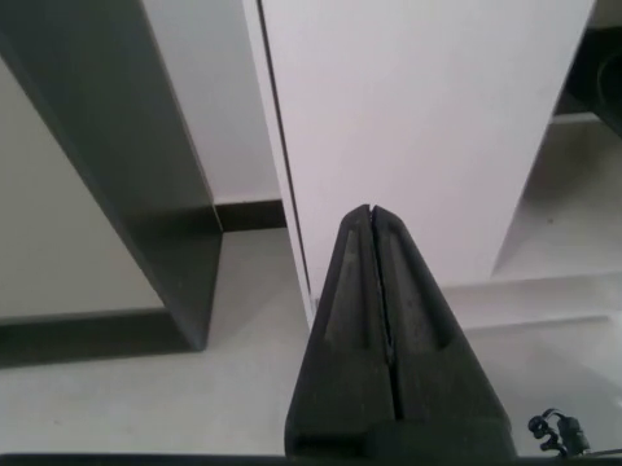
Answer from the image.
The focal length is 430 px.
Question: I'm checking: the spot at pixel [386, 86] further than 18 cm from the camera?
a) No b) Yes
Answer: b

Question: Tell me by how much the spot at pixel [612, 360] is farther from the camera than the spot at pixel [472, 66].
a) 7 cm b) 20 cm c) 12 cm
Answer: b

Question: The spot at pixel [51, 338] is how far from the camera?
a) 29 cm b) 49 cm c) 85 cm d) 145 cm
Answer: b

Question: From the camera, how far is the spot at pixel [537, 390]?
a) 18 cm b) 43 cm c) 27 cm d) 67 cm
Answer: b

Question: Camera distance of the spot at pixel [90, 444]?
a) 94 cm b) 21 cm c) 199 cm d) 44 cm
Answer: d

